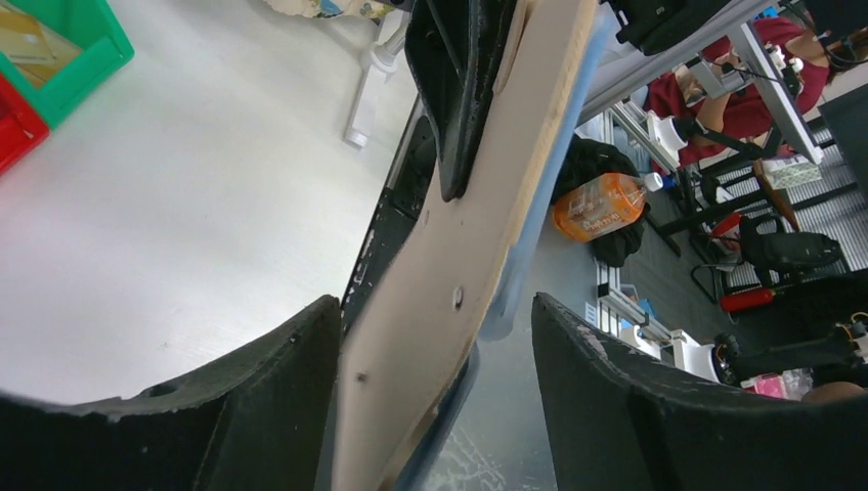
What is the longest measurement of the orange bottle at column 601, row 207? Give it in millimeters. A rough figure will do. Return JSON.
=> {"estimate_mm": 206}
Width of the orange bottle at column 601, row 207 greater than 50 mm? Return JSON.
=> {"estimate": true}
